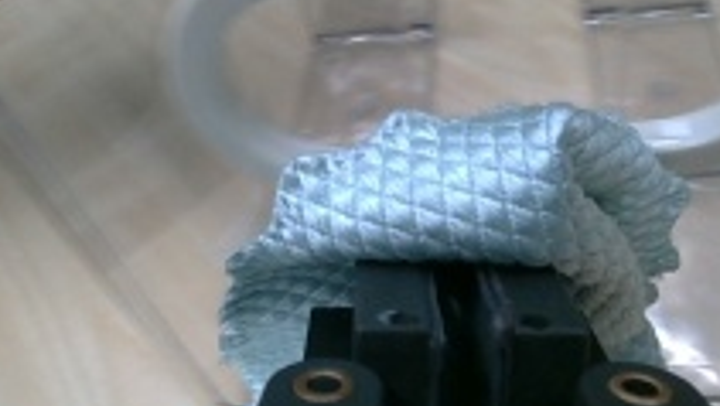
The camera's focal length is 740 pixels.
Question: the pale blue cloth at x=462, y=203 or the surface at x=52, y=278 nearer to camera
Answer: The pale blue cloth at x=462, y=203

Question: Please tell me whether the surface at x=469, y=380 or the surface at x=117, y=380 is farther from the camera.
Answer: The surface at x=117, y=380

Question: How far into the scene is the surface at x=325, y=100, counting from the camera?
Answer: 27.0 centimeters

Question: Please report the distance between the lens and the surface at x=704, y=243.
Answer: 20.2 centimeters

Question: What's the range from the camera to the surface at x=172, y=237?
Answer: 24.0 centimeters

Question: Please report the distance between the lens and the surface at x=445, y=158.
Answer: 9.0 centimeters

